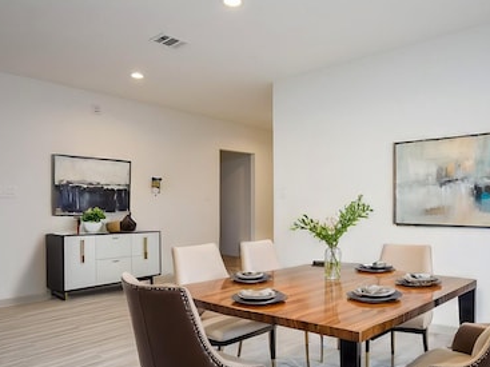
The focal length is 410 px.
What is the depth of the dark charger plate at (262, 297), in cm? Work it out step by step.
Edges: (232, 298), (286, 296)
True span: about 24.7 cm
Span in pixels = sqrt((286 - 232)^2 + (298 - 296)^2) = 54 px
Distance = focal length * true span / span in pixels = 410 * 24.7 / 54 = 187.5 cm
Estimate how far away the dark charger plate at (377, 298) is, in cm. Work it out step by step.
Edges: (347, 296), (401, 296)
True span: about 25.2 cm
Span in pixels = 401 - 347 = 54 px
Distance = focal length * true span / span in pixels = 410 * 25.2 / 54 = 191.3 cm
